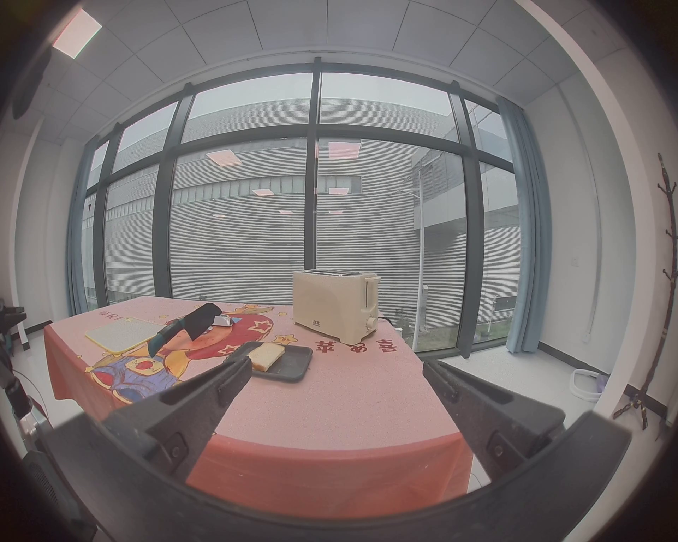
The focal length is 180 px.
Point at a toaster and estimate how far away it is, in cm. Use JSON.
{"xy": [335, 303], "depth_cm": 43.5}
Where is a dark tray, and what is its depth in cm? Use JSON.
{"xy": [290, 367], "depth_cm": 31.8}
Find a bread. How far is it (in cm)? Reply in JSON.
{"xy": [265, 354], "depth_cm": 31.7}
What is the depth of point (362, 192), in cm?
139.3
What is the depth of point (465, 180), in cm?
140.3
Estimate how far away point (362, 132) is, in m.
1.267
